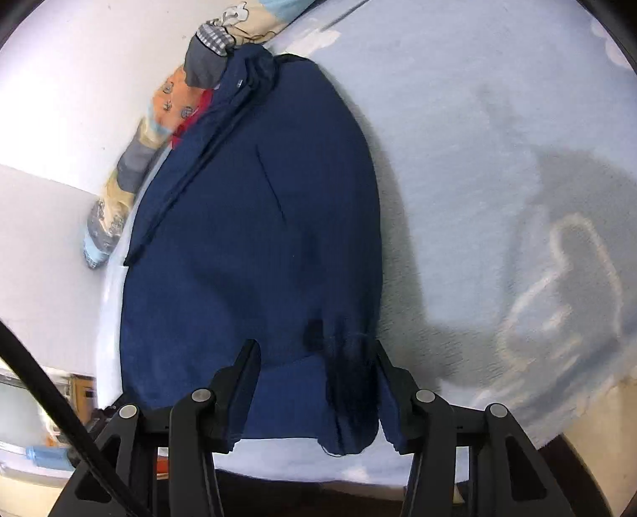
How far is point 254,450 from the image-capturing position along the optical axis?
0.155 metres

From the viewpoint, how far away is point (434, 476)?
1.54 inches

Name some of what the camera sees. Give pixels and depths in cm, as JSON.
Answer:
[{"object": "dark gathered hem", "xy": [353, 392], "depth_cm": 9.8}]

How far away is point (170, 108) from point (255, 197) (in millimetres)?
604

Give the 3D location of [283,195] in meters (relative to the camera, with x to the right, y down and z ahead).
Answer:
(-0.025, -0.045, 0.179)

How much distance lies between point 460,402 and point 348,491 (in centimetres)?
8.6

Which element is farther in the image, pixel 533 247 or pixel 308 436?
pixel 308 436

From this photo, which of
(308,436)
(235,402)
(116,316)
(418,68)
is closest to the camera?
(235,402)

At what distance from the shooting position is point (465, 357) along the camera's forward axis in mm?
95

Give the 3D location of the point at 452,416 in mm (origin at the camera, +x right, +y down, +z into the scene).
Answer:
(41, 46, 60)

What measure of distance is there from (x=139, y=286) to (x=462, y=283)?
44.5 cm

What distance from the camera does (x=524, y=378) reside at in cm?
7.6

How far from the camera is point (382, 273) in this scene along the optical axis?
0.128m

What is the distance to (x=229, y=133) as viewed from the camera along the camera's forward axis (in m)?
0.274

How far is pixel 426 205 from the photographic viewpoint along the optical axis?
12.7 cm

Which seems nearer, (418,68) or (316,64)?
(418,68)

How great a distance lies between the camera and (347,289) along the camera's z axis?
123mm

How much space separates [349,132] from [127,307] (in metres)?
0.476
